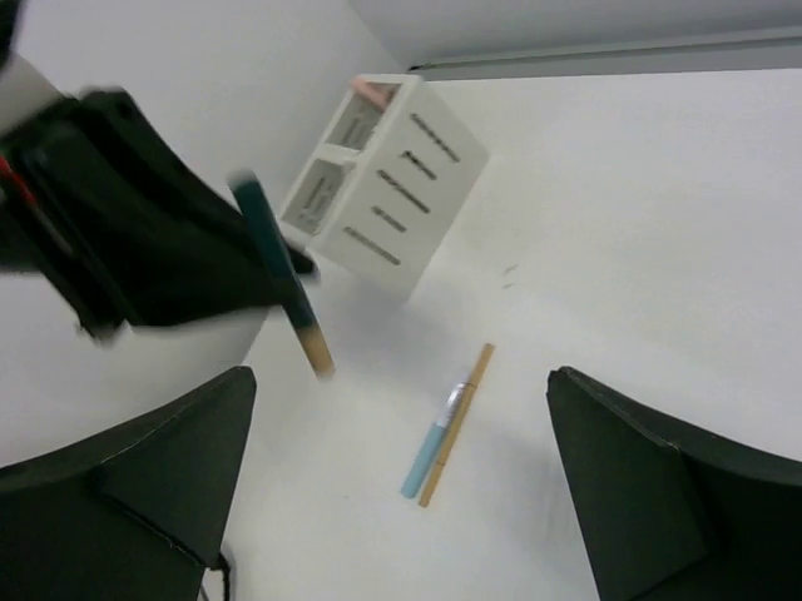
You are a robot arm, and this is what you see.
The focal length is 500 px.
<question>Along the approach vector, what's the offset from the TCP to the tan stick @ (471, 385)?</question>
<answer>About 6.1 inches</answer>
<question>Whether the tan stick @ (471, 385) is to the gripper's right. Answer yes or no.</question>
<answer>Yes</answer>
